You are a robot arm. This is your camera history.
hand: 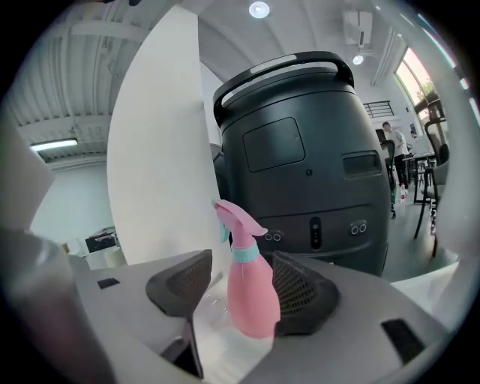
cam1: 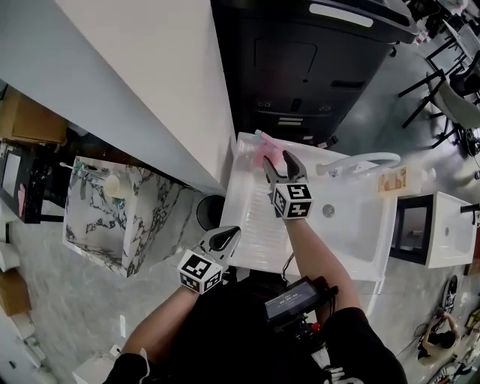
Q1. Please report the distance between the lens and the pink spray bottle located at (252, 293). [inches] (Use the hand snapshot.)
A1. 4.4

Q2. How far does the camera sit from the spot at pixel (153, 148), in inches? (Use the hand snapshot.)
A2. 7.1

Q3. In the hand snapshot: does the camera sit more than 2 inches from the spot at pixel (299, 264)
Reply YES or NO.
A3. YES

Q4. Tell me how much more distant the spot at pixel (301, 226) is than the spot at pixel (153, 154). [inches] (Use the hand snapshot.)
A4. 3.6

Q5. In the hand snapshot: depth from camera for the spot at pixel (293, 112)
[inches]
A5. 9.6

